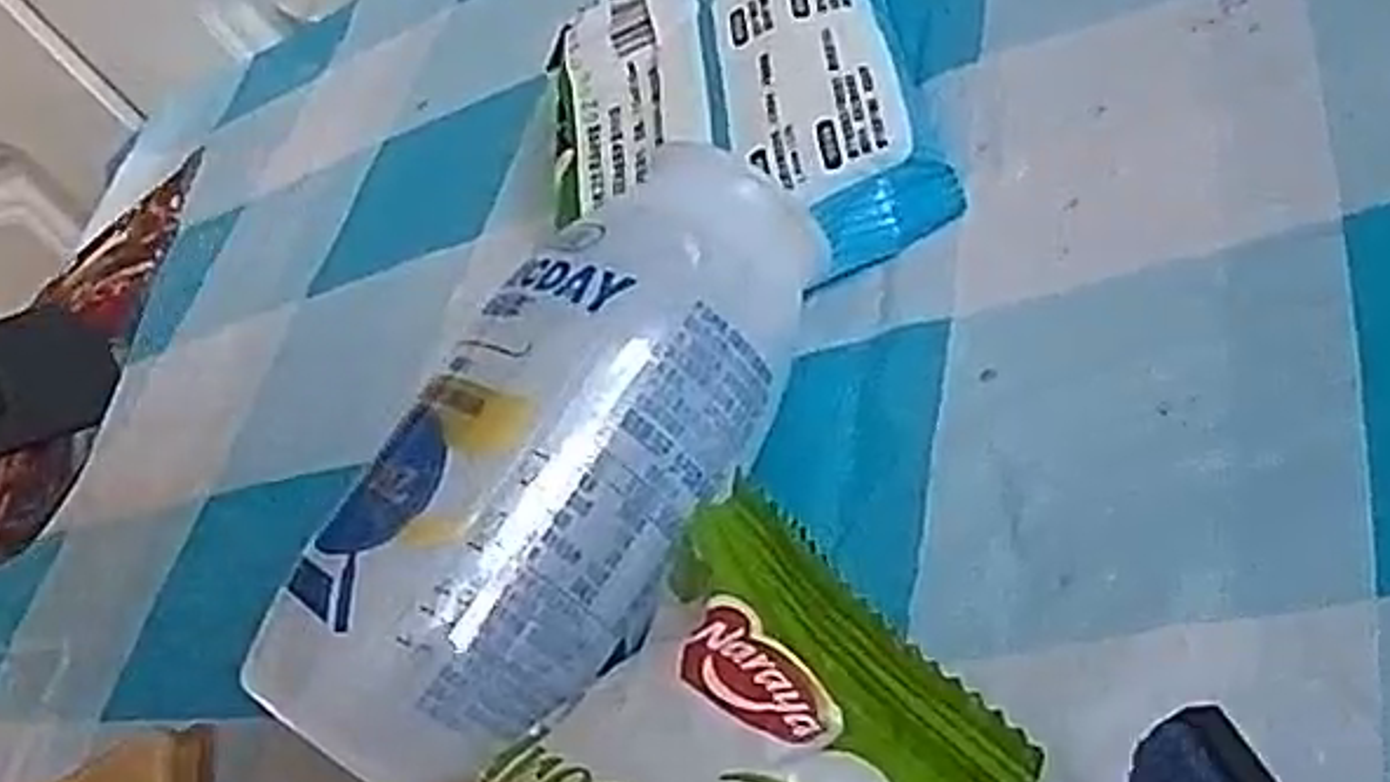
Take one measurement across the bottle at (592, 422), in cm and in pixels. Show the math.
True size ≈ 10.1 cm
Edge pixels: (347, 774), (764, 177)
Size in the image = √((764 − 347)² + (774 − 177)²) = 728 px
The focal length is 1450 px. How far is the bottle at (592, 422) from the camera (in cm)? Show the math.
Depth = focal length × true size / size in the image = 1450 × 10.1 / 728 = 20.1 cm
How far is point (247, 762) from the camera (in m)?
0.230
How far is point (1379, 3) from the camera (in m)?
0.181
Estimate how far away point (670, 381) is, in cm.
18.7
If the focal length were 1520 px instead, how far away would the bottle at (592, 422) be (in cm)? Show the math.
Depth = focal length × true size / size in the image = 1520 × 10.1 / 728 = 21.1 cm
